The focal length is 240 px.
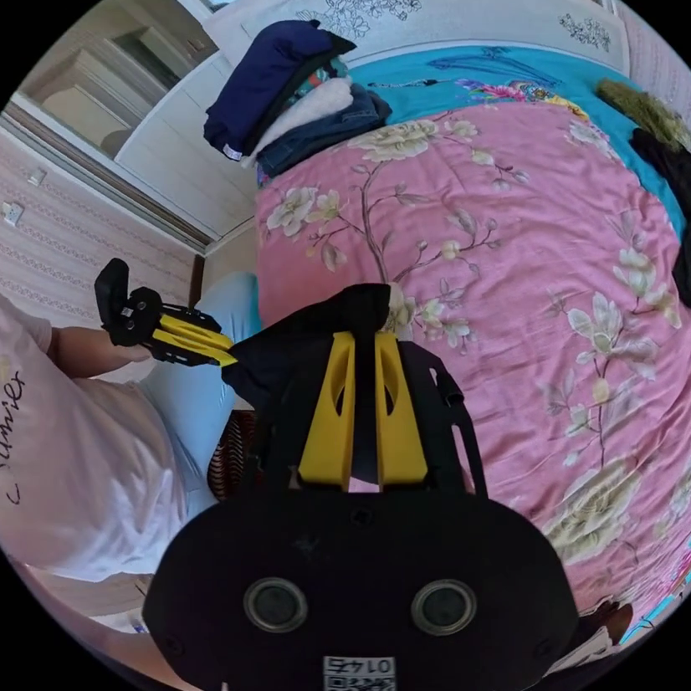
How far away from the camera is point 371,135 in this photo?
0.406m

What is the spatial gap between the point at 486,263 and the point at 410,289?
0.119m

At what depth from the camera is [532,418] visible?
0.791 feet

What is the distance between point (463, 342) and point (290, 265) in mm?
323

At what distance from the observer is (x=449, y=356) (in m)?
0.289

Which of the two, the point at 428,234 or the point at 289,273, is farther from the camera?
the point at 289,273

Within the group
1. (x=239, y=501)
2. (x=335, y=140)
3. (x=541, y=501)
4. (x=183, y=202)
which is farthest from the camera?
(x=183, y=202)

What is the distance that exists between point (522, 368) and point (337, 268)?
0.316 metres

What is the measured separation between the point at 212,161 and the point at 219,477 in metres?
1.466

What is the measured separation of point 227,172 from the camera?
1.040 m

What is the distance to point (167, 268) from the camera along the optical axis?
125.7 centimetres

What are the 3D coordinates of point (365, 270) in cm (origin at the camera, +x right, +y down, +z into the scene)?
(3.1, -11.6, 35.3)

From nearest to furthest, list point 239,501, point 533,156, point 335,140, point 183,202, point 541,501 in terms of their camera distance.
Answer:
point 239,501, point 541,501, point 533,156, point 335,140, point 183,202

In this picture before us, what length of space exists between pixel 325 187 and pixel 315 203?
0.042 m

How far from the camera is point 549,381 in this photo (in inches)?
9.41

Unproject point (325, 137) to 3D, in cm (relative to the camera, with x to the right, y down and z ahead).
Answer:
(-5.5, -49.7, 43.2)

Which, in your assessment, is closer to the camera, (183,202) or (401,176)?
(401,176)

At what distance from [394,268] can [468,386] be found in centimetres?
19.6

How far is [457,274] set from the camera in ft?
0.976

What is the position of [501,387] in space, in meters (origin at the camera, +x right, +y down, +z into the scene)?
(0.200, 0.057, 0.262)

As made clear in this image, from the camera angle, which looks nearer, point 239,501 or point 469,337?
point 239,501

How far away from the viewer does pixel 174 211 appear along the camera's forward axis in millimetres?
1151

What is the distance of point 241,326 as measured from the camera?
1.627 ft
